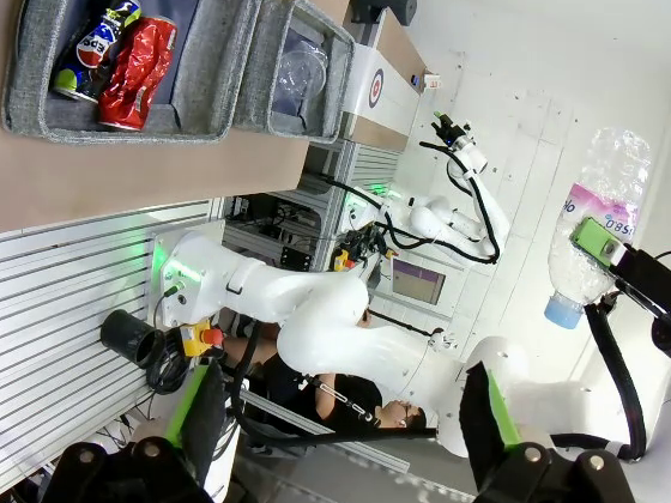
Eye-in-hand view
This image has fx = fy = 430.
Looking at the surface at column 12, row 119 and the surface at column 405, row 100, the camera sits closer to the surface at column 12, row 119.
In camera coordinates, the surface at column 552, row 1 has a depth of 2.61 meters.
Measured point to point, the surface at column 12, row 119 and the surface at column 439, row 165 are 3.06 meters apart.
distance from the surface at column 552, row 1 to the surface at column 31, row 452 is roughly 3.74 meters
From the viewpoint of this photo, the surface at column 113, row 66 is 0.38 meters away.
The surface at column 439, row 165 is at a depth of 3.12 meters.
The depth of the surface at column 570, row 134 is 2.86 meters.
